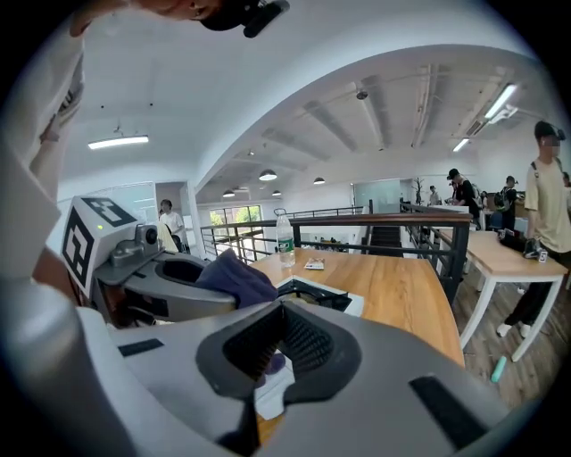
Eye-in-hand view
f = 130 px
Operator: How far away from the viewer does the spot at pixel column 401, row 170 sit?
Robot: 4.10 m.
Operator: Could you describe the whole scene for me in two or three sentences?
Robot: A wide, fisheye view looks past a grey gripper toward a wooden table with a dark crumpled cloth and a few other items on it. Behind it is a bright, white-walled room with railings, a staircase and ceiling lights. Several people are standing around the space, some of them near another table on the right.
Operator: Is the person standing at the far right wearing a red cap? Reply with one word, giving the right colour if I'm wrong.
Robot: Black
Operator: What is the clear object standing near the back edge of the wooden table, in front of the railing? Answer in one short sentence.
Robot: It is a clear plastic bottle.
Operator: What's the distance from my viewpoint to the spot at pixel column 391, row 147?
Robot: 4.00 m.
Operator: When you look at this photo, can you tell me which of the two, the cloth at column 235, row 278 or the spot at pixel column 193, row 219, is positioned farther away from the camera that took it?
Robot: The spot at pixel column 193, row 219.
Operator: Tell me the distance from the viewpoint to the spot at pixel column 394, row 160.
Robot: 4.10 m.
